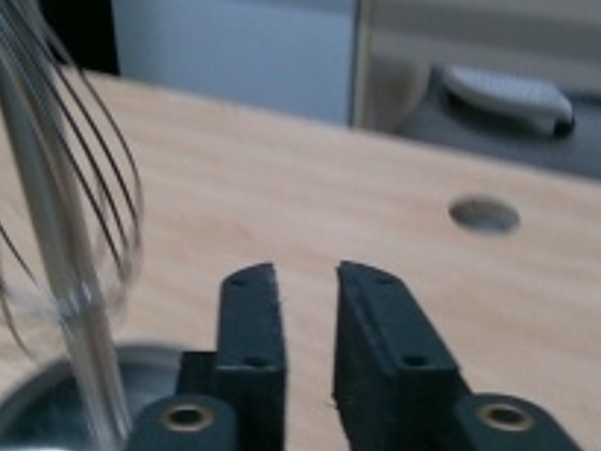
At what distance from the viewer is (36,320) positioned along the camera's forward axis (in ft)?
1.197

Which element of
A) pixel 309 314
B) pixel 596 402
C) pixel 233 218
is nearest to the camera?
pixel 596 402

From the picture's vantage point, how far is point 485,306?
1.261ft

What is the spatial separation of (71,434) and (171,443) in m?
0.247

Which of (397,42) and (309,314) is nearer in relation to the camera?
(309,314)

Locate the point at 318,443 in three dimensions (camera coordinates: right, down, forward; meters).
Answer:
(0.008, 0.104, 0.298)

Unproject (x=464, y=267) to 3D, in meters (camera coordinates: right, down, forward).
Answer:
(0.104, 0.028, 0.417)

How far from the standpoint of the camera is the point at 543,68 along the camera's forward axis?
1.413 metres

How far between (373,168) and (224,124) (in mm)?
155

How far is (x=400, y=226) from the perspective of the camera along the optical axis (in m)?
0.455

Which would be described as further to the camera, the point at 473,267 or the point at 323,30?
the point at 323,30

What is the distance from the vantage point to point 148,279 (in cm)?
39.9

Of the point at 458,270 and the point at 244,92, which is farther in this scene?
the point at 244,92

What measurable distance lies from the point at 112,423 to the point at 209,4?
61.26 inches

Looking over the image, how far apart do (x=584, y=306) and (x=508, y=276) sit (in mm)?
47

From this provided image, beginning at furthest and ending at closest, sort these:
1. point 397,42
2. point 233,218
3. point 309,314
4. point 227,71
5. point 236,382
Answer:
point 227,71
point 397,42
point 233,218
point 309,314
point 236,382

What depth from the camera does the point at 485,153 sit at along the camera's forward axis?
72.09 inches

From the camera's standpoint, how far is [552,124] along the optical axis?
1.929 metres

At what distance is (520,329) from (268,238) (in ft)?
0.562

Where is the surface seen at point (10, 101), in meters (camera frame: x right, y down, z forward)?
(-0.085, -0.037, 0.184)

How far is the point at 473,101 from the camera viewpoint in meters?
1.963

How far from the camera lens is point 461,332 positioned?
0.366m

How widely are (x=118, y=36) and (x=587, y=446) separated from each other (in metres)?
1.813
